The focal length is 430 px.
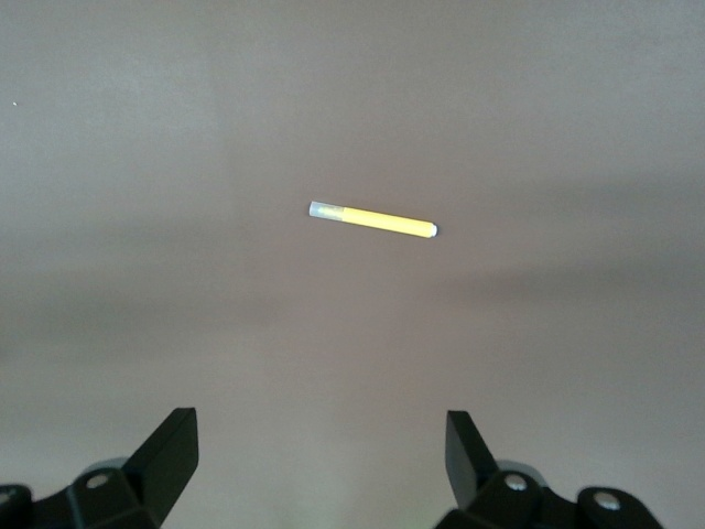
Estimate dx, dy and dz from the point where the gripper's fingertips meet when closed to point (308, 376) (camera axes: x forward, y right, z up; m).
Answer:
(0.356, -0.046, -0.074)

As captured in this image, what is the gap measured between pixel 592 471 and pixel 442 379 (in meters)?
0.230

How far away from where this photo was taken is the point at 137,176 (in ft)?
1.498

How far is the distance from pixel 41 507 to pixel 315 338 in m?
0.403

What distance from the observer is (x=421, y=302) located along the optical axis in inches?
18.72

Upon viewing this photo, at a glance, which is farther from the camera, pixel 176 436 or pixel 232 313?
pixel 232 313

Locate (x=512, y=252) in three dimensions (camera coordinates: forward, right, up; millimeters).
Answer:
(448, 166, 14)

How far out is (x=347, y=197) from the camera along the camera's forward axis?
44.5 centimetres

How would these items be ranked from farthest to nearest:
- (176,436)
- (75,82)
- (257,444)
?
1. (257,444)
2. (75,82)
3. (176,436)

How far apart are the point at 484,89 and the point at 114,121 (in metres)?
0.375

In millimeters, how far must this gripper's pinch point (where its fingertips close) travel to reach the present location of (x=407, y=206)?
311

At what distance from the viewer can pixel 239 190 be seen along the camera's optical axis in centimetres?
45.2

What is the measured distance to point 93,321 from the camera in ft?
1.709

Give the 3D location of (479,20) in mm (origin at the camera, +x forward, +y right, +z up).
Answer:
(382, 113, 222)

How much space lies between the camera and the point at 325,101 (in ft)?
1.365

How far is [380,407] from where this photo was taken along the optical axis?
0.525 m

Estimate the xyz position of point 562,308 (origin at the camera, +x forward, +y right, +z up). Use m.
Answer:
(0.463, 0.226, -0.046)

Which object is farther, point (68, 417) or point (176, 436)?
point (68, 417)

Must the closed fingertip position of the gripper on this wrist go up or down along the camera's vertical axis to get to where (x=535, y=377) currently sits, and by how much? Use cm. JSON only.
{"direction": "down", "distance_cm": 7.0}

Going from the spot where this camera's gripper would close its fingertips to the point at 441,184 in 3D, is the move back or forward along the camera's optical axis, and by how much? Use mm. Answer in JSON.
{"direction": "forward", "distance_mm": 268}

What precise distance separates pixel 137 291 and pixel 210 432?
210 millimetres

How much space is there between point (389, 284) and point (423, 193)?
106 millimetres

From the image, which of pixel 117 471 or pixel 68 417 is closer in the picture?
pixel 117 471

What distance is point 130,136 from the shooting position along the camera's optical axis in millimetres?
443

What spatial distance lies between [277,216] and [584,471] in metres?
0.489

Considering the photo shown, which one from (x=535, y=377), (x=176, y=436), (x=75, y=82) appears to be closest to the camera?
(x=176, y=436)

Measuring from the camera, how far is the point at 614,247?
0.438 meters
